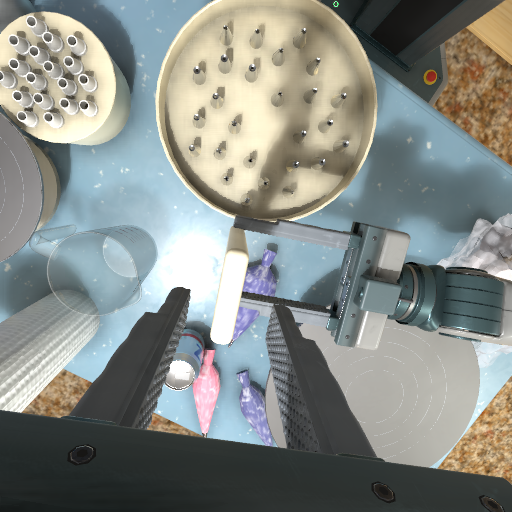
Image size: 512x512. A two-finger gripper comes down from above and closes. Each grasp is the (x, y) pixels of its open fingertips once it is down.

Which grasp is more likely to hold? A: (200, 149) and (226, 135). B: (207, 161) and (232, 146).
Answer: B

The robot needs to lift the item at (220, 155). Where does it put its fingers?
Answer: [[213, 143], [226, 164]]

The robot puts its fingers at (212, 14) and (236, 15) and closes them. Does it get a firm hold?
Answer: No

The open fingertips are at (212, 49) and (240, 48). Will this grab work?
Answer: No

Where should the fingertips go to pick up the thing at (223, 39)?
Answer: [[212, 38], [239, 38]]

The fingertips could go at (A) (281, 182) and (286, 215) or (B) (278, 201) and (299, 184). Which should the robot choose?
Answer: B

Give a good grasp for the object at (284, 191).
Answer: [[276, 192], [297, 192]]

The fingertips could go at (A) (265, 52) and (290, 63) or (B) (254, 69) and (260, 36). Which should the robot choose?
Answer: A

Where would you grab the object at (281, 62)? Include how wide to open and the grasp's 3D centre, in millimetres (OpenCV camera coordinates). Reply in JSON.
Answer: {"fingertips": [[274, 71], [281, 48]], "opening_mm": 32, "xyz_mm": [31, -273, 466]}

